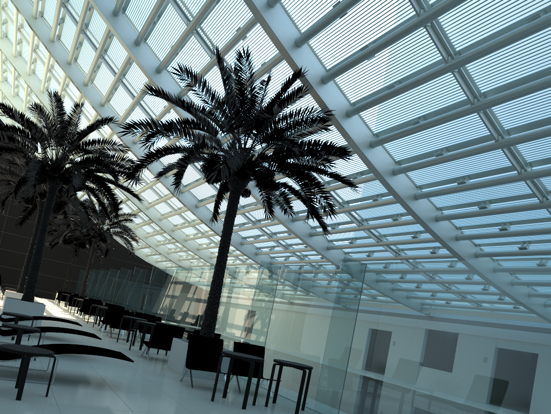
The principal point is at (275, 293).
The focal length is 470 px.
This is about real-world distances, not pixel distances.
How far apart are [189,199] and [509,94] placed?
15.8 m

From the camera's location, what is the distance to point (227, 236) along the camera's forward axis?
10.2 m

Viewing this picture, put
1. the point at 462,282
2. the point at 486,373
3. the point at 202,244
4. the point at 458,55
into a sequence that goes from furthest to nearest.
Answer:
the point at 202,244 > the point at 458,55 > the point at 462,282 > the point at 486,373

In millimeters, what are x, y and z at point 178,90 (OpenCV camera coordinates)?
(-3133, -6592, 15215)

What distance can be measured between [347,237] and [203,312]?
288 inches

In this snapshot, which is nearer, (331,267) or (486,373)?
(486,373)

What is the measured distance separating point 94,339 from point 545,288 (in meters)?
11.1

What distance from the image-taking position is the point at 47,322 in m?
15.2

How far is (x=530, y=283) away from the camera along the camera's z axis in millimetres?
5358

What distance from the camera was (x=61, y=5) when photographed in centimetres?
1618

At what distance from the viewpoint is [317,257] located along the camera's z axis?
21.1 meters

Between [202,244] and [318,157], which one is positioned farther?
[202,244]

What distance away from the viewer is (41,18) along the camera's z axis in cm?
1853

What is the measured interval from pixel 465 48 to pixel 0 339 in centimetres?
1038

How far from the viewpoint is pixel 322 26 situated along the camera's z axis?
951cm

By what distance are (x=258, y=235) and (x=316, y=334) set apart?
45.6 feet

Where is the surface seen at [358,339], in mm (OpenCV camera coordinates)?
(1357, 731, 7658)

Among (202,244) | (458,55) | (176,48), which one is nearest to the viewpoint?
(458,55)

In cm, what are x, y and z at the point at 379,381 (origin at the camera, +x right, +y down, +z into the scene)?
(157, 131, 706)

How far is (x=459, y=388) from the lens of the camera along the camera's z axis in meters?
5.87

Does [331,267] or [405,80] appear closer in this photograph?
[331,267]

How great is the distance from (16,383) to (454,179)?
10257 millimetres

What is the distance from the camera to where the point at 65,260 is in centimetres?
3648
